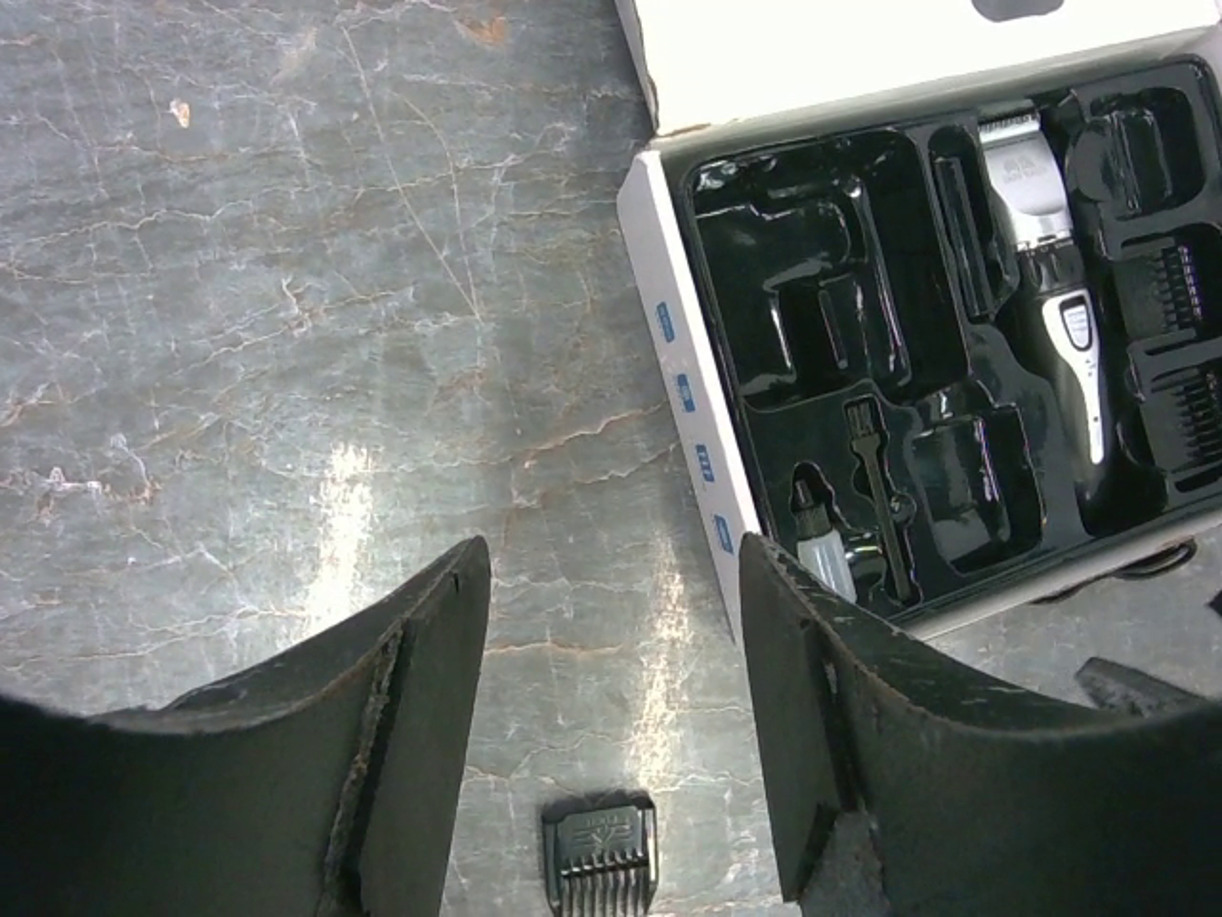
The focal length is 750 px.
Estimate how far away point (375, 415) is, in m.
0.306
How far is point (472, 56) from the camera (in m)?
0.312
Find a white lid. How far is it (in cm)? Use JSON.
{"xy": [718, 62], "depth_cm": 26.9}
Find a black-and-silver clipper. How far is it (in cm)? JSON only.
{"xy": [1054, 323], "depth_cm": 31.5}
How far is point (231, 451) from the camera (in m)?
0.295
